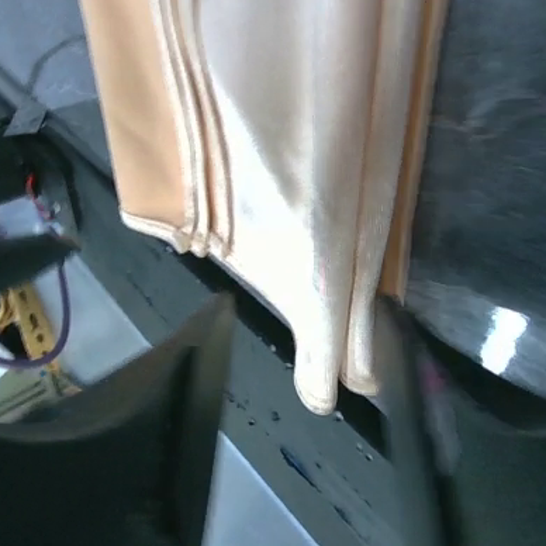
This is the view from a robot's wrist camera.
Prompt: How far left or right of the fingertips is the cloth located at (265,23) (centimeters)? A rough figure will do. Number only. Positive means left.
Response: 1

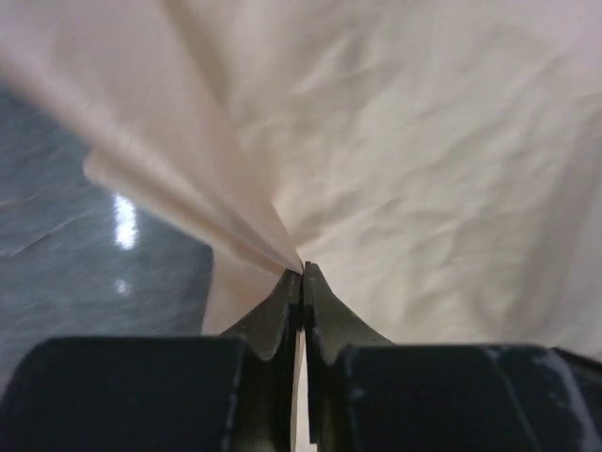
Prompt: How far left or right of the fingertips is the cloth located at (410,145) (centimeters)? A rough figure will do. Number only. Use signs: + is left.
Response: -6

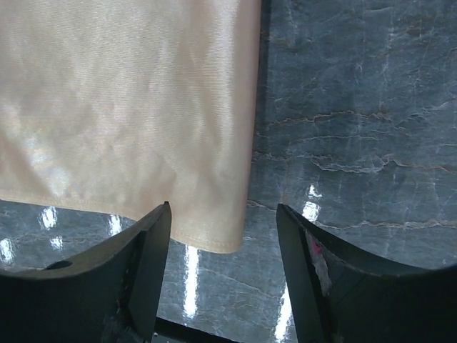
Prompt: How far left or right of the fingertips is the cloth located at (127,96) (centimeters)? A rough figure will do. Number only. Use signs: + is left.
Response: 6

